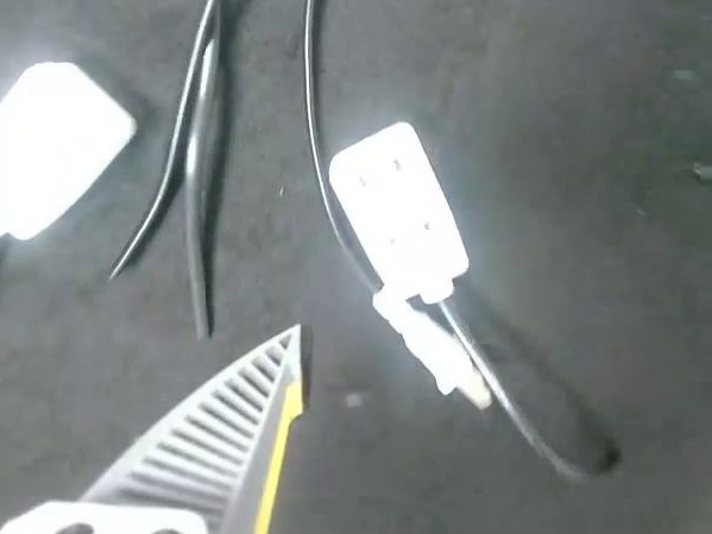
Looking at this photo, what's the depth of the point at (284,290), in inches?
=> 7.6 in
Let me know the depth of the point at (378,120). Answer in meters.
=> 0.171 m
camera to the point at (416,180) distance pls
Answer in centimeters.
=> 15.9 cm
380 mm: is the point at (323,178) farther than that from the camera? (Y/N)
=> N
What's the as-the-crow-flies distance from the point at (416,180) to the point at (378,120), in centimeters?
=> 2.7 cm
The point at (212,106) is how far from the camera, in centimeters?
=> 17.0 cm
